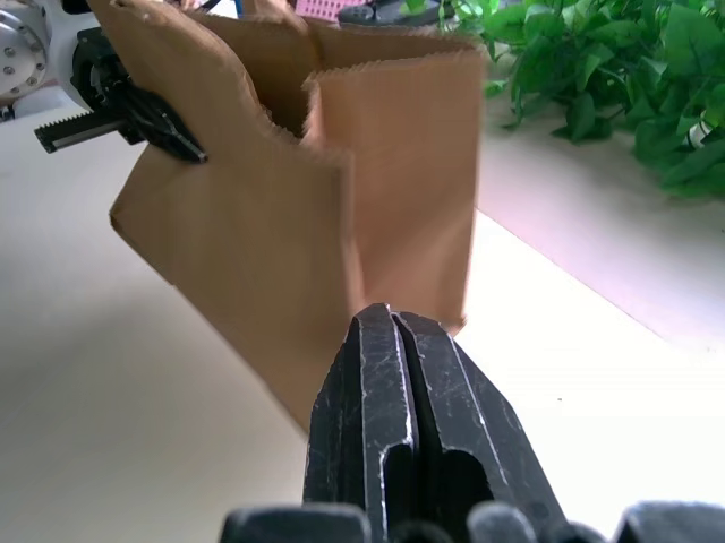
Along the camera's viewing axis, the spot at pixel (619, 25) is 38.0 centimetres out.
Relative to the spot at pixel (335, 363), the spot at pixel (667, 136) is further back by 27.6 centimetres.
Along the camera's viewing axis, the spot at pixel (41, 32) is 26.8 centimetres out.
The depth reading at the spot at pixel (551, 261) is 30.5 centimetres.
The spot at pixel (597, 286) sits 28.8 centimetres from the camera.
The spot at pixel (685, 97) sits 34.2 centimetres from the camera.
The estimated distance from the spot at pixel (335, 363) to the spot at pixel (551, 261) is 26.9 centimetres.
